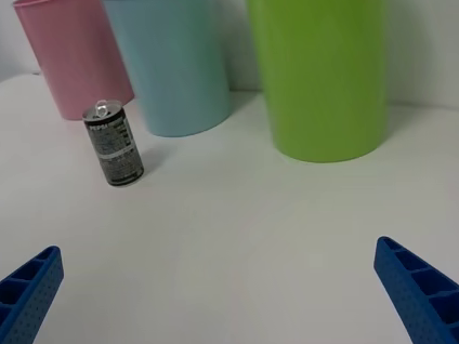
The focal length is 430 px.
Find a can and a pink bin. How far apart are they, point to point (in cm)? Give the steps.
Can: pixel (112, 144), depth ≈ 53.5 cm
Pink bin: pixel (68, 48), depth ≈ 72.7 cm
Gap in the image plane ≈ 20.1 cm
Depth gap = 72.7 − 53.5 = 19.2 cm
Total distance = √(gap in the image plane² + depth gap²) = √(20.1² + 19.2²) = 27.8 cm
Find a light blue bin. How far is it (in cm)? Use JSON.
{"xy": [172, 51], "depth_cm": 59.3}
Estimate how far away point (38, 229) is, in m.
0.516
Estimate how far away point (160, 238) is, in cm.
45.9
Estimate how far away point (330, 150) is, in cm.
50.9
